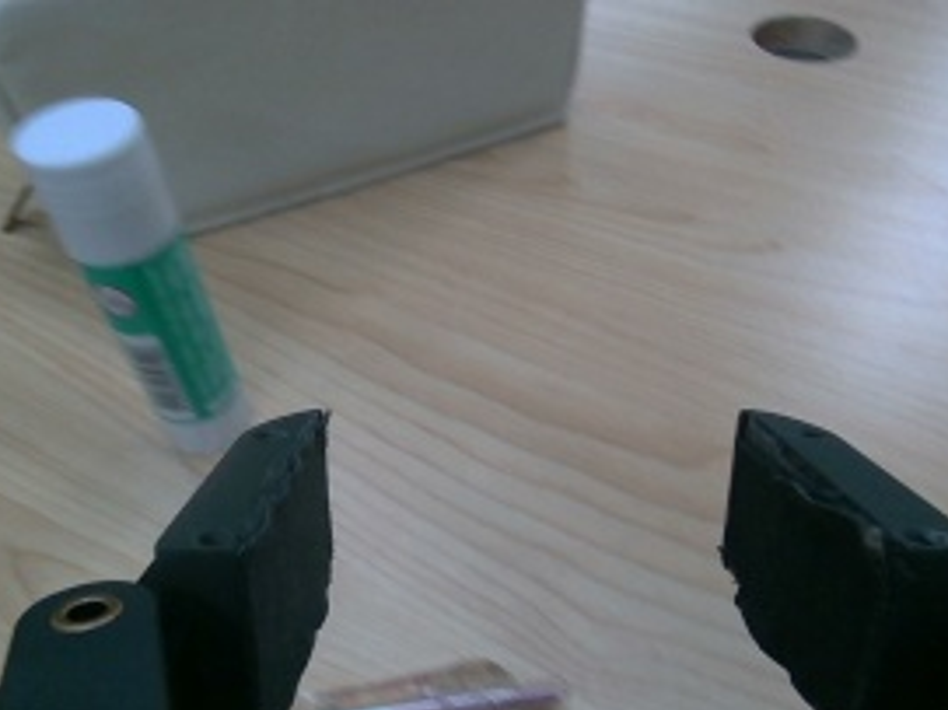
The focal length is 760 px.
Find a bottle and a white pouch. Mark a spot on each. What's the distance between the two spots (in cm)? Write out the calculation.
Bottle: pixel (78, 145), depth ≈ 15.2 cm
White pouch: pixel (302, 96), depth ≈ 25.4 cm
Difference in the image plane ≈ 5.8 cm
Depth difference = 25.4 − 15.2 = 10.2 cm
Distance = √(difference in the image plane² + depth difference²) = √(5.8² + 10.2²) = 11.7 cm
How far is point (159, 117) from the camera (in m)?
0.231
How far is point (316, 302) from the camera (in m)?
0.260
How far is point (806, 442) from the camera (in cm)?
8.9
